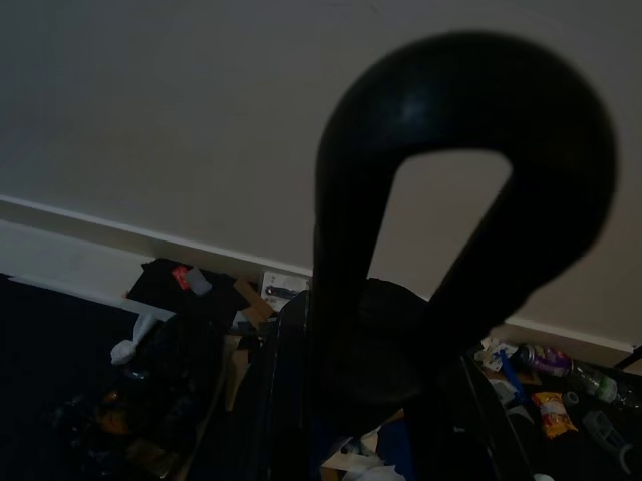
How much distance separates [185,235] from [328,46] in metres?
0.51

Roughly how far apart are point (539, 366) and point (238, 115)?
0.72 meters

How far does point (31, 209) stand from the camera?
88.2cm

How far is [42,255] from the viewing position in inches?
35.34

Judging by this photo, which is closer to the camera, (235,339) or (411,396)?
(411,396)

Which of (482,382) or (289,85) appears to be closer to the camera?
(482,382)

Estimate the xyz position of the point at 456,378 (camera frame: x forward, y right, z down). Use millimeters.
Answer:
(72, 23, 25)

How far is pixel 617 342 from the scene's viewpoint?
0.80 m

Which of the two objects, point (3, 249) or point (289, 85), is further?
point (3, 249)

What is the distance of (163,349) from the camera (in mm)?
700

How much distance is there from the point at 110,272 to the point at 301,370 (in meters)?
0.94

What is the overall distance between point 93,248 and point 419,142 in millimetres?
1019

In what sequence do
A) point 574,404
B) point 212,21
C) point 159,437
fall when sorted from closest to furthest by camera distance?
point 212,21, point 159,437, point 574,404

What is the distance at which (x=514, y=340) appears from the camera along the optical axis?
2.730 ft

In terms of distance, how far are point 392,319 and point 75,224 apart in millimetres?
987

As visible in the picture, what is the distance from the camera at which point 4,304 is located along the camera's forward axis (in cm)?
81.5

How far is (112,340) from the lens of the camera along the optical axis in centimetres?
78.8

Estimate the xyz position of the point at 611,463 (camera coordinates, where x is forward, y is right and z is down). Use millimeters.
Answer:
(721, 505, 395)

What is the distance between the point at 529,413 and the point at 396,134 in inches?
33.97

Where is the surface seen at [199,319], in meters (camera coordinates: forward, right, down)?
(0.766, -0.238, 0.149)

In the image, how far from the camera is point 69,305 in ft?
2.71

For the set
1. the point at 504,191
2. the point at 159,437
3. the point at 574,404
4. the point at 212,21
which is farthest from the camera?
the point at 574,404

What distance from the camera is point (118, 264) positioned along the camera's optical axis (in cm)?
90.1
